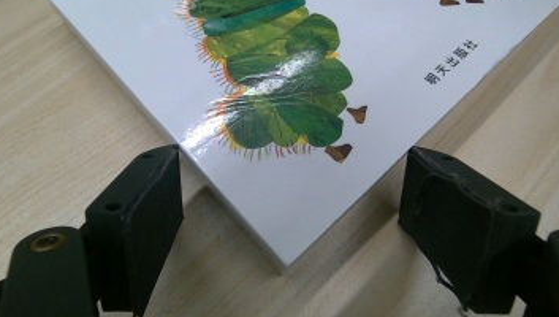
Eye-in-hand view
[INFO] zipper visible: false
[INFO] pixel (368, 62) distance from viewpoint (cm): 11
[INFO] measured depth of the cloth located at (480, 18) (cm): no cloth in view
